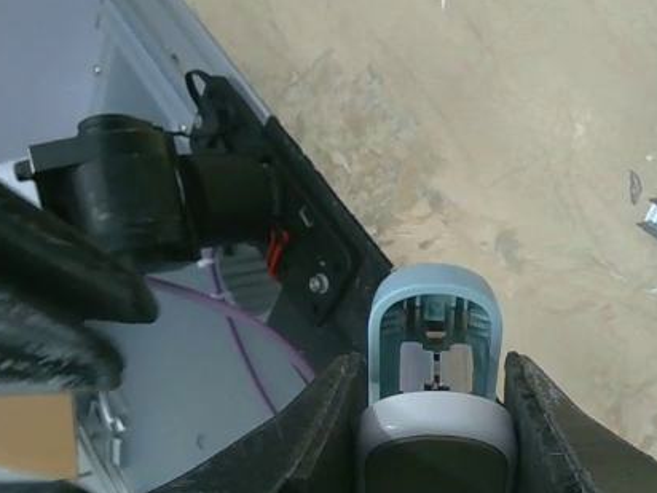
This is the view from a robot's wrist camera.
What distance separates pixel x=59, y=19 from the camera in inches? A rough figure will do. Just the number. Answer: 26
Who's farther from the camera here, pixel x=632, y=43 or pixel x=308, y=265? Answer: pixel x=308, y=265
Ranking pixel x=259, y=339 and pixel x=649, y=74 by distance from the camera, which comes out farther? Answer: pixel x=259, y=339
